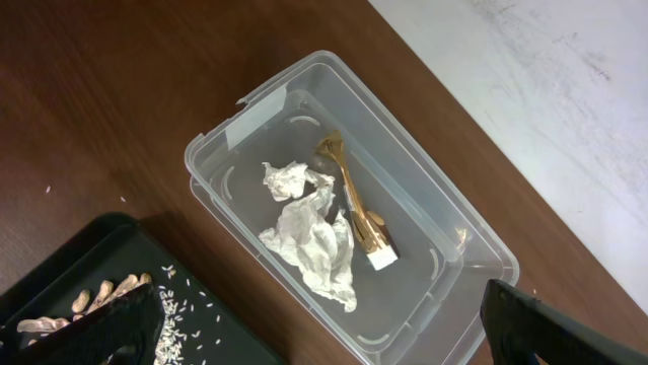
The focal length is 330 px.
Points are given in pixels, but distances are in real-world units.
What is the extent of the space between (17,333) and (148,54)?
1.024 ft

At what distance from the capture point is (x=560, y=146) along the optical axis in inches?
17.06

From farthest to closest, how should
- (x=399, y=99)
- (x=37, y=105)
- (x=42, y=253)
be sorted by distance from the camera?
(x=399, y=99), (x=37, y=105), (x=42, y=253)

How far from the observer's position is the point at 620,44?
322 millimetres

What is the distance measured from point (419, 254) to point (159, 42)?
0.419 meters

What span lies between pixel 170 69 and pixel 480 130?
0.439 meters

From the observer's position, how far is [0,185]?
1.066 feet

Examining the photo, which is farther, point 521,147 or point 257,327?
point 521,147

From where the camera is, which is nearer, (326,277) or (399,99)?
(326,277)

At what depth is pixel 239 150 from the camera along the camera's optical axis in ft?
1.270

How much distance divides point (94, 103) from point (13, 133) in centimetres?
7.9

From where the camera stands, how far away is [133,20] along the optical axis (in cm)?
39.5

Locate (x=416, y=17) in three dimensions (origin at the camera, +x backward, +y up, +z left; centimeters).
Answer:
(-46.0, 23.1, -13.0)

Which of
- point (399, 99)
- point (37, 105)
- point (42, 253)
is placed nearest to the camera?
point (42, 253)

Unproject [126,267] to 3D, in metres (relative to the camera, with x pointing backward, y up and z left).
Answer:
(-0.334, -0.086, 0.202)

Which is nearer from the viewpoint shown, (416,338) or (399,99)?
(416,338)

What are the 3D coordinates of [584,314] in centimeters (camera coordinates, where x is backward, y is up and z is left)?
(-48.5, -19.8, -39.1)

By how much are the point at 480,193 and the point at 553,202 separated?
5.04 inches

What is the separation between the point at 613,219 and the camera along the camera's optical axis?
448mm

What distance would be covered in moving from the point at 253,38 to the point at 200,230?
0.255 m

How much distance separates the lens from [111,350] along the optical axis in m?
0.073

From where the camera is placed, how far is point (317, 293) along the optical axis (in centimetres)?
37.8

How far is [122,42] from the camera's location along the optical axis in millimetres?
386
